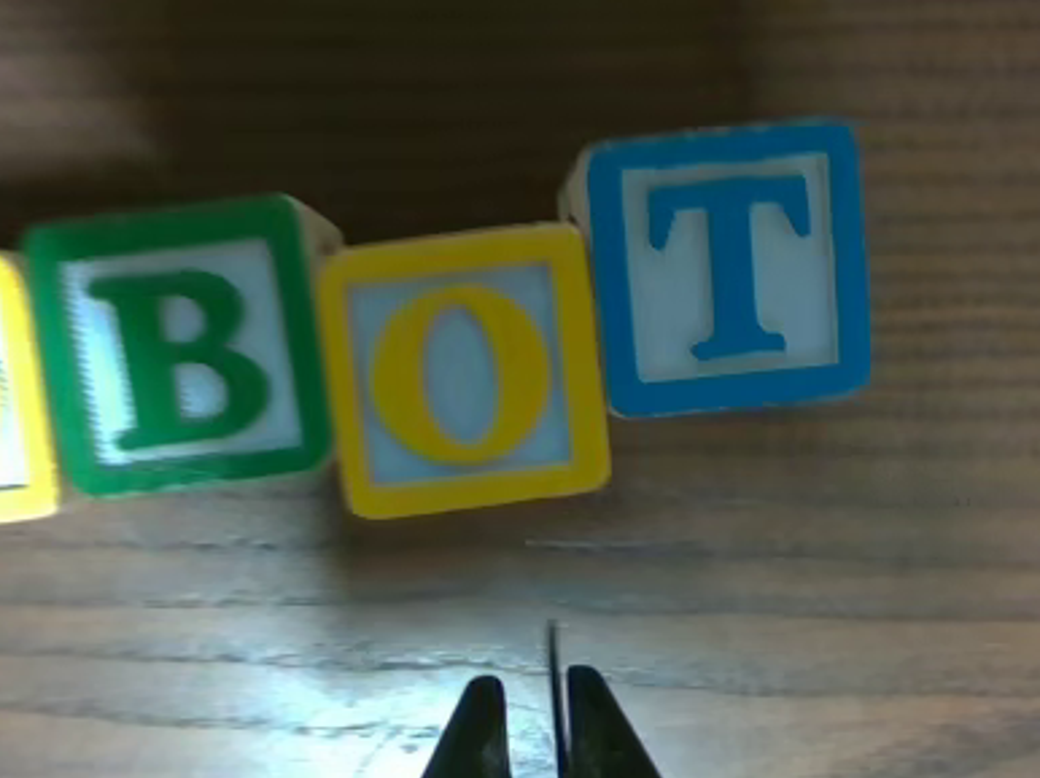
**Would you say the green-faced cube @ (168, 289) is narrower than 1 cm?**
Nope

**To sit in the horizontal centre of the image, should the green-faced cube @ (168, 289) move right or left?**
Right

